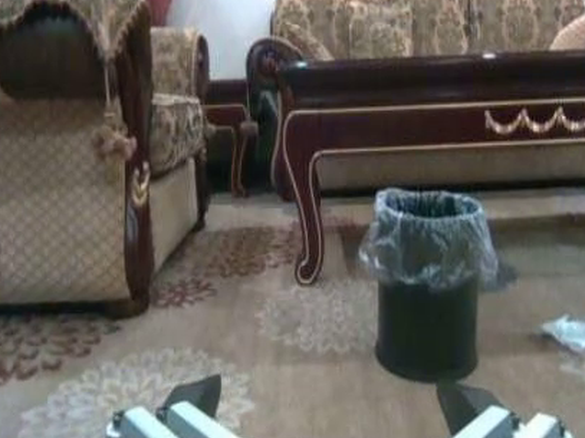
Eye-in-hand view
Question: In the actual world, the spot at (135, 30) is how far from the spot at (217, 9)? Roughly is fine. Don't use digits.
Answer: two hundred nineteen centimetres

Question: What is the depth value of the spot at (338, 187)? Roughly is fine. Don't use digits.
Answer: two hundred fifty-three centimetres

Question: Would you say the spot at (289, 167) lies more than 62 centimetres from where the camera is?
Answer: yes

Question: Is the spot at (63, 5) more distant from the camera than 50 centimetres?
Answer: yes

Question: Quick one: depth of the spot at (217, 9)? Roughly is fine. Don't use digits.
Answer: three hundred twenty-five centimetres

